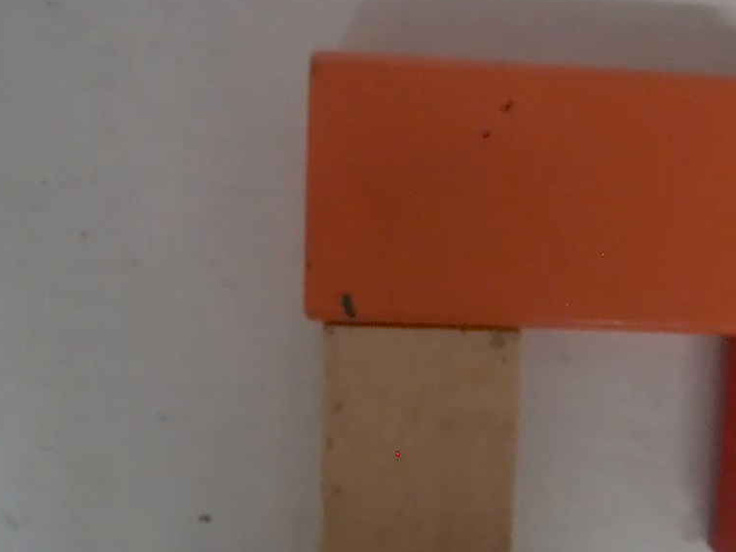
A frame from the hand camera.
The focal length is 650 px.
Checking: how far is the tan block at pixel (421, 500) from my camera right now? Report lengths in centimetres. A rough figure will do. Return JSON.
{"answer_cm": 8}
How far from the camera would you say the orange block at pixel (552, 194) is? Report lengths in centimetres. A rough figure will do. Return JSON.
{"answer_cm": 8}
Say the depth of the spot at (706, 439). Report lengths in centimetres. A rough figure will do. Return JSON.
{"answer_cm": 9}
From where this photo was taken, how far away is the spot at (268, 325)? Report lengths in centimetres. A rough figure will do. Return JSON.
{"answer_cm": 9}
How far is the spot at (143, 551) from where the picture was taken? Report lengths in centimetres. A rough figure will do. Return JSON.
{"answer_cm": 10}
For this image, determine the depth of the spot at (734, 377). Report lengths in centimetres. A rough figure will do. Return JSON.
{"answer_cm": 9}
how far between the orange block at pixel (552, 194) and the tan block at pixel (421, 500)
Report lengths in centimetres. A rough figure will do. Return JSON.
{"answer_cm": 4}
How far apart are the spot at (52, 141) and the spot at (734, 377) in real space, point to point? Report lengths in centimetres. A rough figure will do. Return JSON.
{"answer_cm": 10}
